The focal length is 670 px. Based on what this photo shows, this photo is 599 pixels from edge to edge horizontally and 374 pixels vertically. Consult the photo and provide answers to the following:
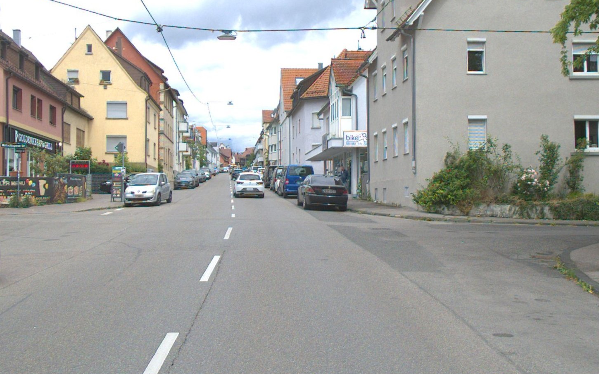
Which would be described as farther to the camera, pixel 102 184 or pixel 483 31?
pixel 102 184

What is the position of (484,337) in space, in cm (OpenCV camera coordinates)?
(180, 140, 656)

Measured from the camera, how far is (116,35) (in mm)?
74665

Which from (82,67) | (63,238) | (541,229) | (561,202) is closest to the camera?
(63,238)

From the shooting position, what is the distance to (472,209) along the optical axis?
25.4 m

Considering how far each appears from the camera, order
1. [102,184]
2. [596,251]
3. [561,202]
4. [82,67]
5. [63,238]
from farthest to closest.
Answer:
[82,67]
[102,184]
[561,202]
[63,238]
[596,251]

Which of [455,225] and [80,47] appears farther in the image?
[80,47]

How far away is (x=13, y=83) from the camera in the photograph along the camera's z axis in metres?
37.5

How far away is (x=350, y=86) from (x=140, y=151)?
2474 centimetres

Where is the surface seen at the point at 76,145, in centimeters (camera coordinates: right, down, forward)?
(-1806, -322, 5395)

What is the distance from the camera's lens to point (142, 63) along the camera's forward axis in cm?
7485

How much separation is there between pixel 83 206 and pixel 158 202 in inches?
135

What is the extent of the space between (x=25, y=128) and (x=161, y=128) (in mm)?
35347

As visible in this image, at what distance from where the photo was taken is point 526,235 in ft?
57.9

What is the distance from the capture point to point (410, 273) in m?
10.6

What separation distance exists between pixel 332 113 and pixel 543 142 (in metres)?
19.7

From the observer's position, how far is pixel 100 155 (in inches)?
2305

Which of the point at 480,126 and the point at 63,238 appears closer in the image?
the point at 63,238

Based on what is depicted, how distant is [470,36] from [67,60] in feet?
138

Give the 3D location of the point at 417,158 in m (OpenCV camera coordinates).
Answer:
(4.67, -1.07, 26.46)

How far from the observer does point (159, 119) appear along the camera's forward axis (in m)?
75.0

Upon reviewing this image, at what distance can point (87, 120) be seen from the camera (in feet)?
190

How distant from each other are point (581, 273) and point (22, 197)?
2611cm
